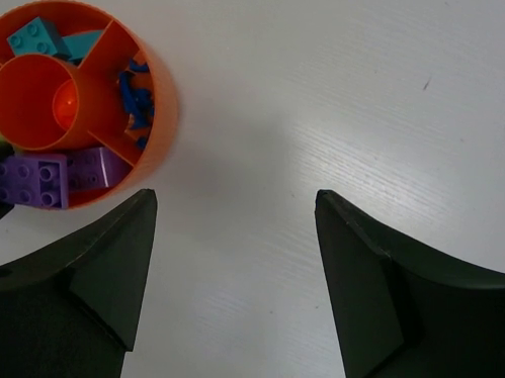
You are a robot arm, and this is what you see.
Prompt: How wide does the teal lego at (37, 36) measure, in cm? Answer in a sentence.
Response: In reality, the teal lego at (37, 36) is 3.5cm wide.

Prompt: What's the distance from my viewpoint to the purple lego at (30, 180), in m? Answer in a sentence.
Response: Seen from the camera, the purple lego at (30, 180) lies at a depth of 0.247m.

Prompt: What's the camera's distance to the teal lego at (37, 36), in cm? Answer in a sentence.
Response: The z-distance from the camera to the teal lego at (37, 36) is 28.1cm.

